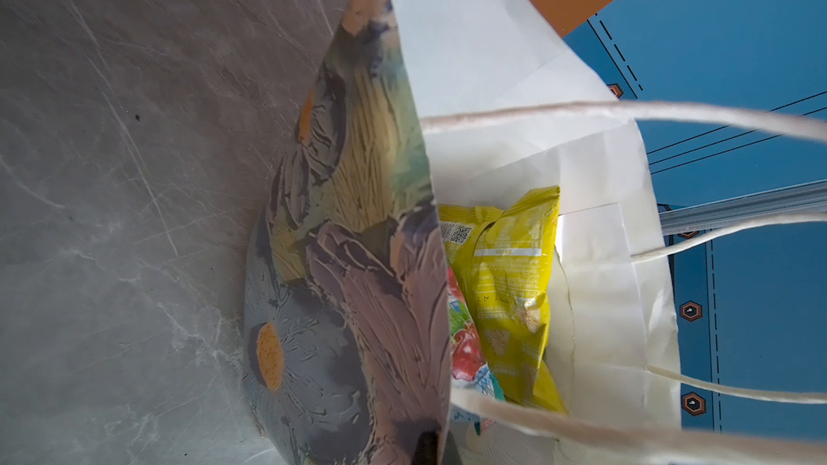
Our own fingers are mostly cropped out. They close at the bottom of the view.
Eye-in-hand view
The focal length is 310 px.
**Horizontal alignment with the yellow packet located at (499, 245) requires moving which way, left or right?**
Right, no doubt.

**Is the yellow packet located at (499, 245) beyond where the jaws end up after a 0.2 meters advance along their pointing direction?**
nope

